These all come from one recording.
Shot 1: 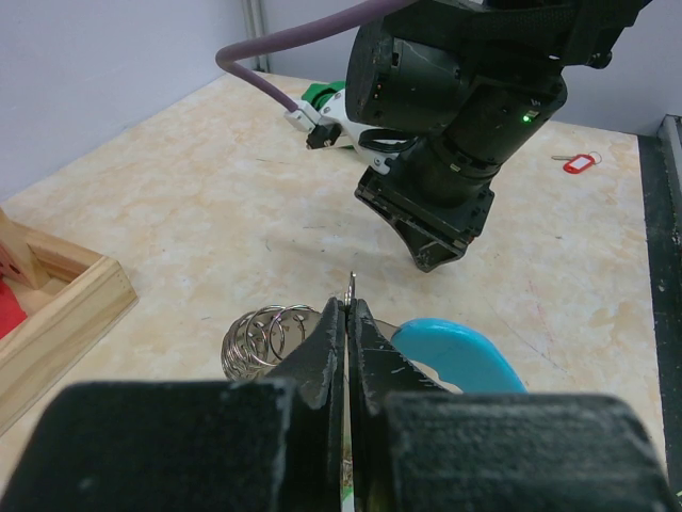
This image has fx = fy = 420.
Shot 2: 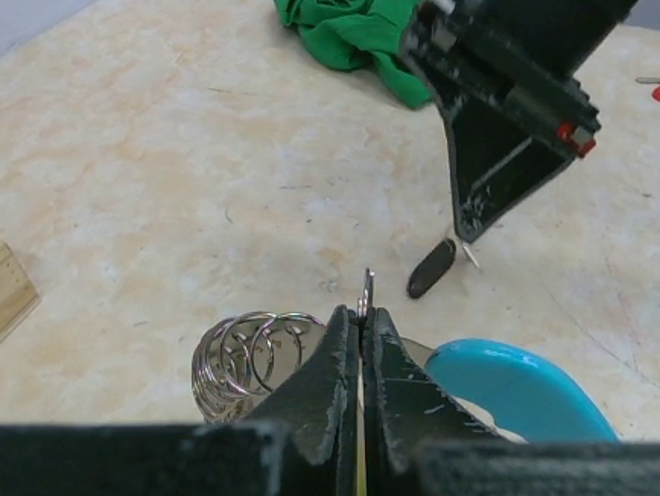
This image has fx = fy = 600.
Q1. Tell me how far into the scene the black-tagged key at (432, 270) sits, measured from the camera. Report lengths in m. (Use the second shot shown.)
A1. Approx. 0.371 meters

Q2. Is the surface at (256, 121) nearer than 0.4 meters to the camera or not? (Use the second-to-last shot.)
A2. No

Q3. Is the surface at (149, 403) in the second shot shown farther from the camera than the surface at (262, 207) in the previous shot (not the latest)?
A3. No

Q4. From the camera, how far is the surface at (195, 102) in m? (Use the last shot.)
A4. Approx. 0.540 meters

